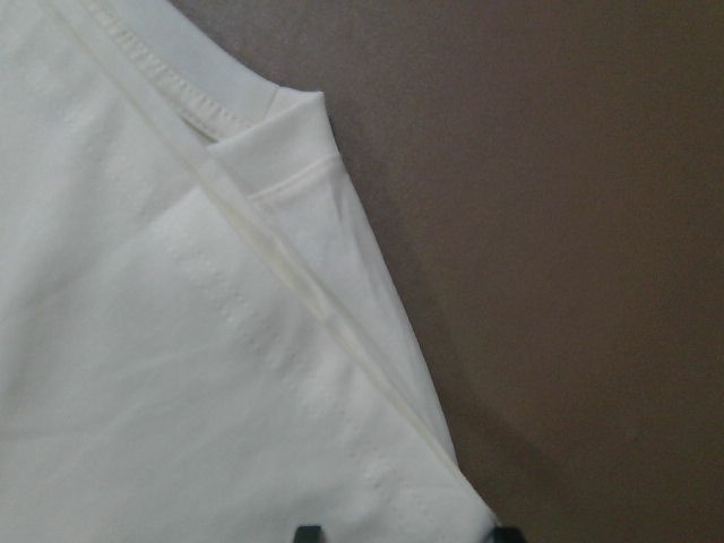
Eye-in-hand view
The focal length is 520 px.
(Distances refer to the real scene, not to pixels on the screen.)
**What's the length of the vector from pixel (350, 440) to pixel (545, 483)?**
63 mm

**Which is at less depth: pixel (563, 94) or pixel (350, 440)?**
pixel (350, 440)

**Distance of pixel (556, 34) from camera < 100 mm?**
nope

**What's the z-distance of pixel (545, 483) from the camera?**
161 mm

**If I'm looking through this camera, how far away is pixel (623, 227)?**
176 mm

